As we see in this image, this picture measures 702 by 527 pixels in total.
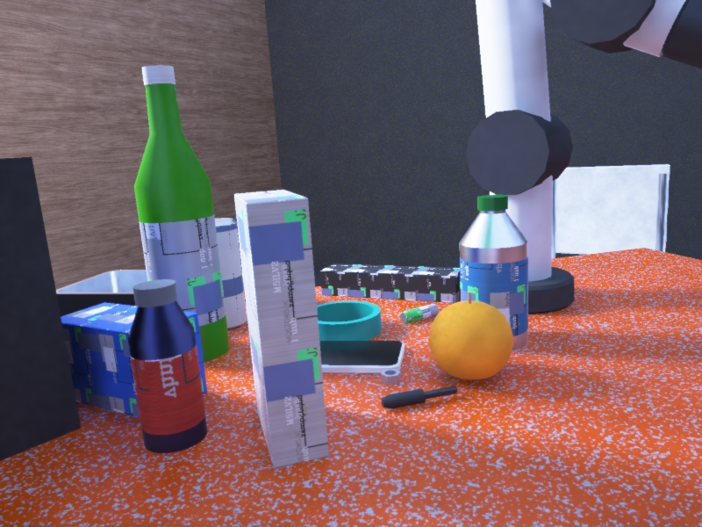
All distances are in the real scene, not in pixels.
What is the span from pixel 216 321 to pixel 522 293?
0.318 meters

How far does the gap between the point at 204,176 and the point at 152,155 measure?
0.053 metres

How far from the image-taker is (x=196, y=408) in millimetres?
420

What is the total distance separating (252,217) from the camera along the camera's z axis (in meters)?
0.348

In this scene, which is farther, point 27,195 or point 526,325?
point 526,325

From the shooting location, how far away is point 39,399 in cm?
43.5

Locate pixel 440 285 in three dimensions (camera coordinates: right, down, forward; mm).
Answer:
(118, 30, 743)

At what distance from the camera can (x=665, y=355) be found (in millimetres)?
528

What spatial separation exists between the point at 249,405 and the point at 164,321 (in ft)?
0.405

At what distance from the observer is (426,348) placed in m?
0.586

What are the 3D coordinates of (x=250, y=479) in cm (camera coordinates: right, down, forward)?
(-6.7, 14.4, 37.3)

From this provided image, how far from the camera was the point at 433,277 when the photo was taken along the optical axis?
0.744m

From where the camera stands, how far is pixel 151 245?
0.563 m

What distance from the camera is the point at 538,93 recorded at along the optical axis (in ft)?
2.125

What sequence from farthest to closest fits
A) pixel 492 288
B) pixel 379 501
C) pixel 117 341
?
pixel 492 288, pixel 117 341, pixel 379 501

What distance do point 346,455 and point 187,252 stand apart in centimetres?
27.5

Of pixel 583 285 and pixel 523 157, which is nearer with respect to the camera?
pixel 523 157

